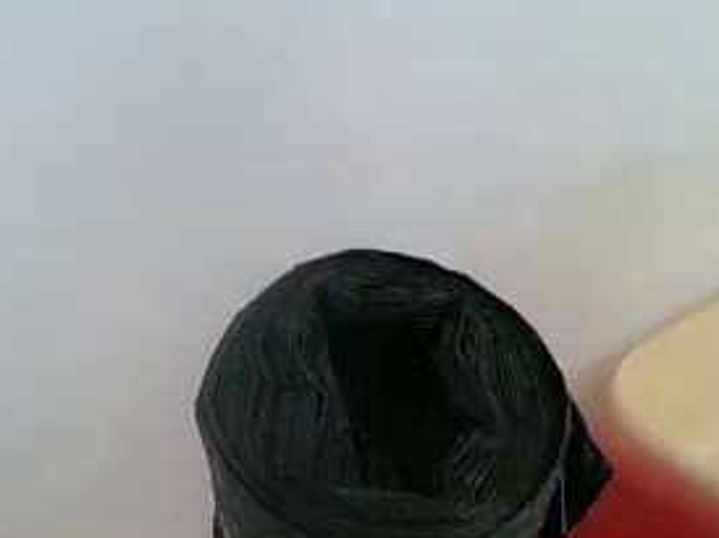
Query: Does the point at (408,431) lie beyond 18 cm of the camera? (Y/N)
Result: N
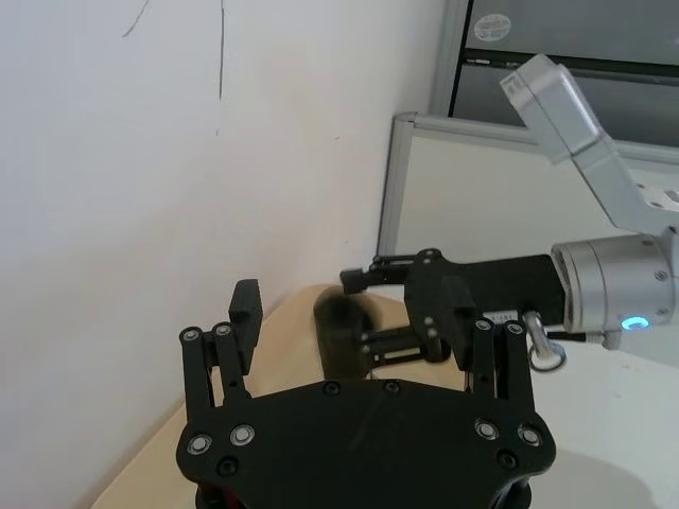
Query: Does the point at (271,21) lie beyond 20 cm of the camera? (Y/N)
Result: Y
